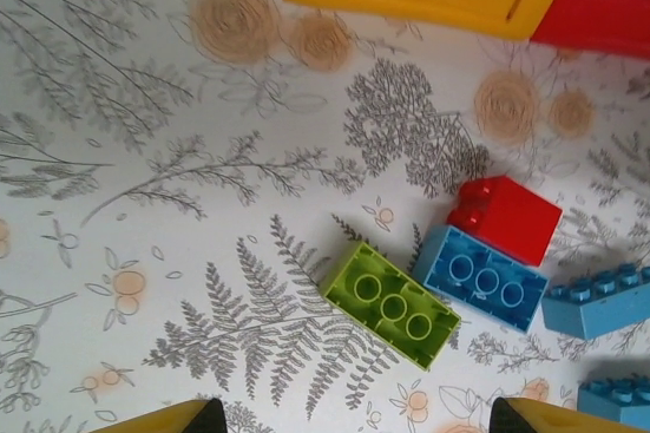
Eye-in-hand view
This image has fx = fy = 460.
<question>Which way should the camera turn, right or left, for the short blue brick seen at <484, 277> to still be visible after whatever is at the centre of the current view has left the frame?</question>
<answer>right</answer>
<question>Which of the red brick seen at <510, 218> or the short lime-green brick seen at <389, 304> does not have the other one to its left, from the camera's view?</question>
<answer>the short lime-green brick</answer>
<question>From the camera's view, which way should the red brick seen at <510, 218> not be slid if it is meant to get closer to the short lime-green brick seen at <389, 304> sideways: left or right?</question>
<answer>right</answer>
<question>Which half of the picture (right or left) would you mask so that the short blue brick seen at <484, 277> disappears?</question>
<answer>right</answer>
